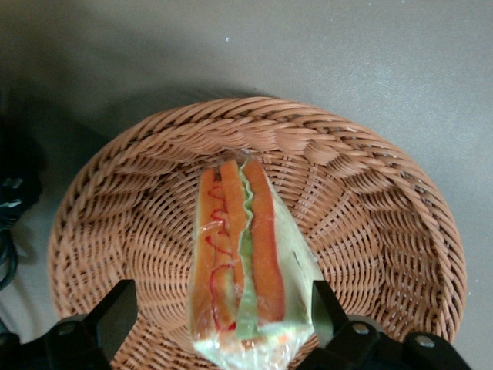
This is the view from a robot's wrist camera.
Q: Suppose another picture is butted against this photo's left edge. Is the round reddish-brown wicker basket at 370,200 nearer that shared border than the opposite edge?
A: No.
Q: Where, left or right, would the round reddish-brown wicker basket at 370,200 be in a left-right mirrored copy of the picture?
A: Left.
